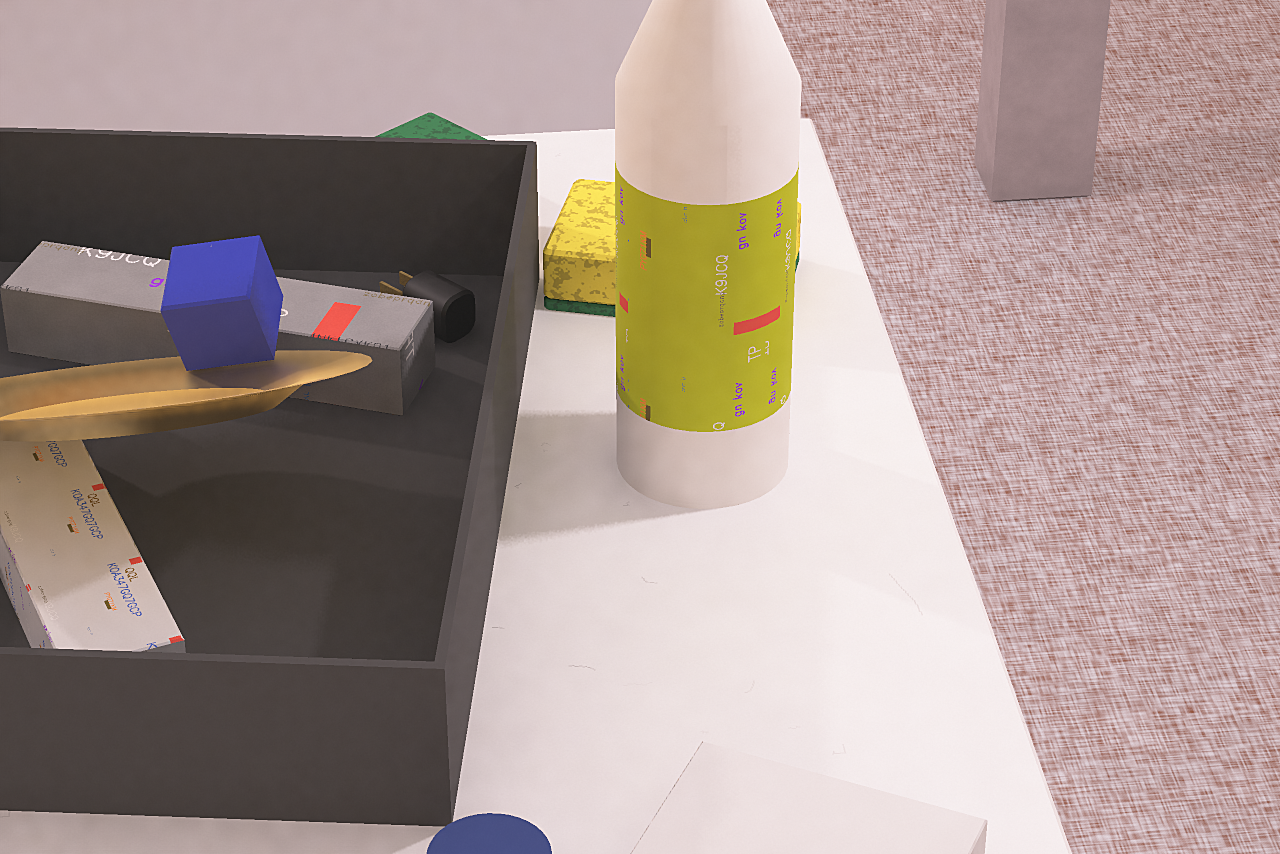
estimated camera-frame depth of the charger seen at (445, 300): 1.36m
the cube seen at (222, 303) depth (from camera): 1.24m
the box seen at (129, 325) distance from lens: 1.34m
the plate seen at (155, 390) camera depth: 1.26m
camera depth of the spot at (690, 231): 1.19m
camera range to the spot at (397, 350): 1.30m
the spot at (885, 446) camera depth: 1.31m
